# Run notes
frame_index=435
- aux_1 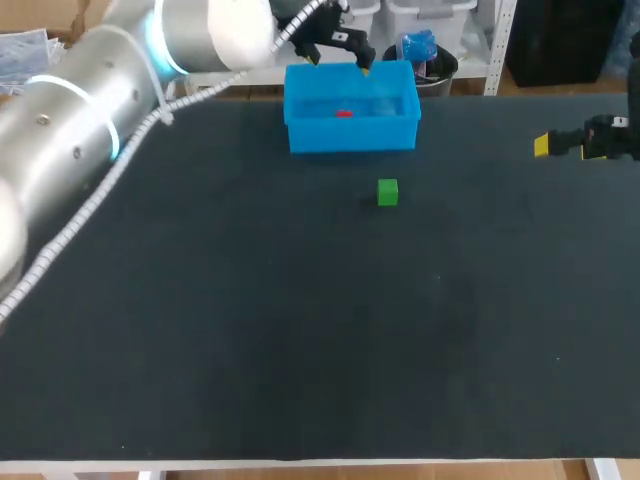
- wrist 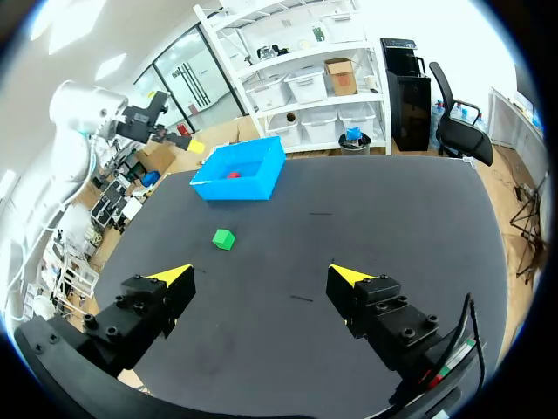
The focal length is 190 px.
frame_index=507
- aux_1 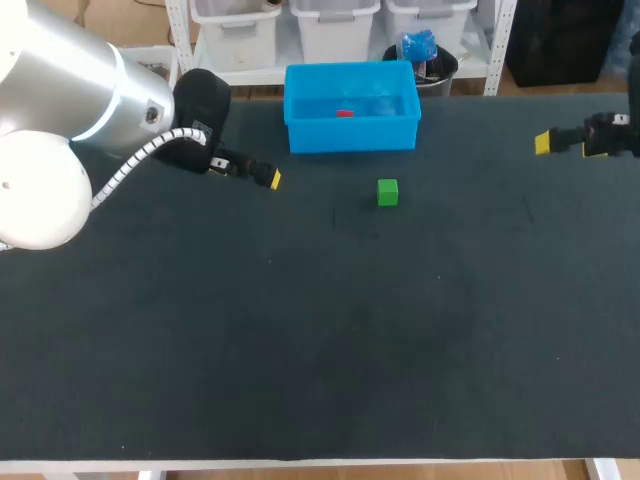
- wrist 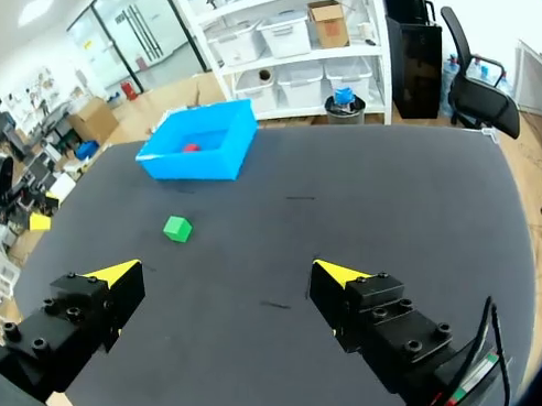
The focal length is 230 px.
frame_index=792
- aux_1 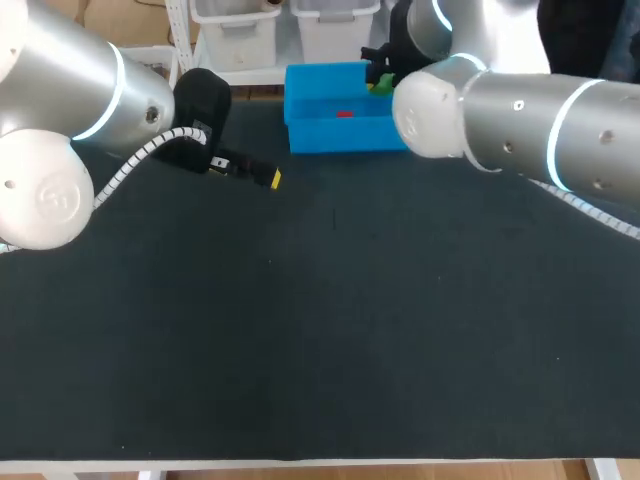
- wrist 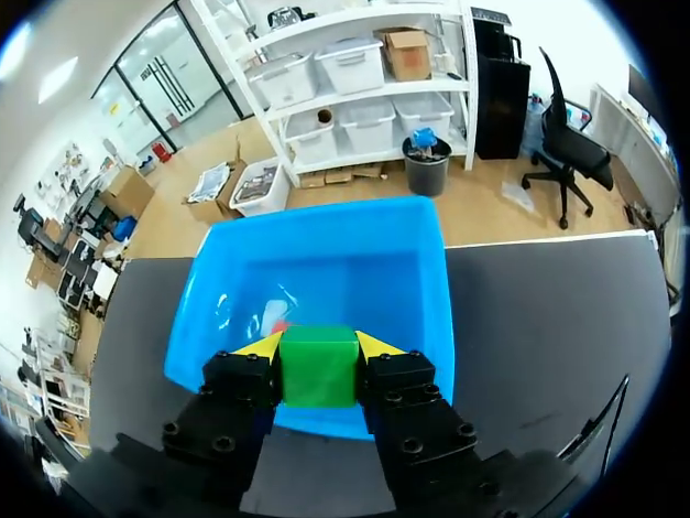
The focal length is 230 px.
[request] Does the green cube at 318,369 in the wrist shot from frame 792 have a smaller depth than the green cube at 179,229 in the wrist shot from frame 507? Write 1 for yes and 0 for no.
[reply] 1
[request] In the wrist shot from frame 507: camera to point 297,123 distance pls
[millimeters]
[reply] 1586 mm
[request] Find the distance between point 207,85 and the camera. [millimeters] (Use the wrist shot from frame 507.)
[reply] 2620 mm
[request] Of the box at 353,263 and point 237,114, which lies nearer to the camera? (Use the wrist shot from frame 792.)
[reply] the box at 353,263
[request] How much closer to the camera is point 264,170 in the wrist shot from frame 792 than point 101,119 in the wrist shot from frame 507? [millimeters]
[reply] 1184 mm
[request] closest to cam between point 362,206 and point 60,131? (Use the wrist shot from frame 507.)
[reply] point 362,206
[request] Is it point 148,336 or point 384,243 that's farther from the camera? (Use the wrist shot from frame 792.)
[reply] point 148,336
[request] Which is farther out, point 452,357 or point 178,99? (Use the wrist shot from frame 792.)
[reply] point 178,99
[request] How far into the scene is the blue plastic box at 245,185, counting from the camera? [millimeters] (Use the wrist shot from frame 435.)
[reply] 402 mm
